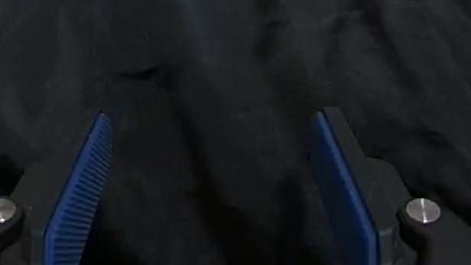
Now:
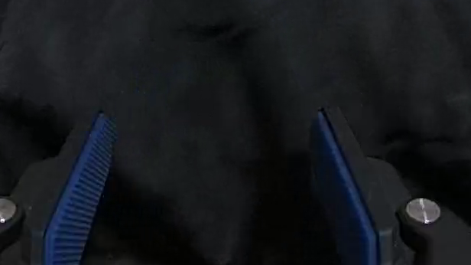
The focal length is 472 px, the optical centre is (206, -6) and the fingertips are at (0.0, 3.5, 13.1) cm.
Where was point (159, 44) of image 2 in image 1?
[102, 92]
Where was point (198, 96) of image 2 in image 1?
[138, 138]
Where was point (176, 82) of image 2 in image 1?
[119, 126]
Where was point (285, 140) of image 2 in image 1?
[215, 174]
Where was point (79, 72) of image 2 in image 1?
[32, 122]
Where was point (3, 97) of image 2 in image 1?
out of view
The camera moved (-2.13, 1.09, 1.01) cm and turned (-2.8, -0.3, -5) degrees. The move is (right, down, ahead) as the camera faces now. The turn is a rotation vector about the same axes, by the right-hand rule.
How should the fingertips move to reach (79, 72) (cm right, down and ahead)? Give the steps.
In image 1: (32, 122)
Lens distortion: too large to triangulate
Depth ≈ 15.0 cm
Right of the camera ≈ -4.2 cm
Down from the camera ≈ 2.5 cm
Offset = (right, down, depth) - fingertips = (-4.2, 2.5, 15.0) - (0.0, 3.5, 13.1) = (-4.2, -1.0, 1.9) cm
If I closed now, would that point be between the fingertips? no
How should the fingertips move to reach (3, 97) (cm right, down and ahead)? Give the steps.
In image 1: out of view, so can't triangulate
Depth ≈ 14.4 cm
Right of the camera ≈ -6.8 cm
Down from the camera ≈ 3.4 cm
Offset = (right, down, depth) - fingertips = (-6.8, 3.4, 14.4) - (0.0, 3.5, 13.1) = (-6.8, -0.1, 1.3) cm
If I closed now, would that point be between the fingertips? no
